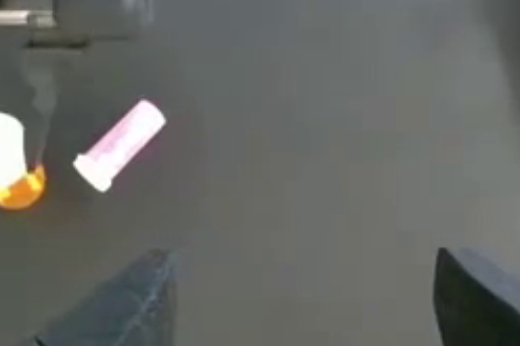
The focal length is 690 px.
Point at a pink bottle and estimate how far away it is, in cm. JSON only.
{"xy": [118, 145], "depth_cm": 44.3}
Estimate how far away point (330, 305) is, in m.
0.444
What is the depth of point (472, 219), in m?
0.469
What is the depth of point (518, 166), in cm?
48.4
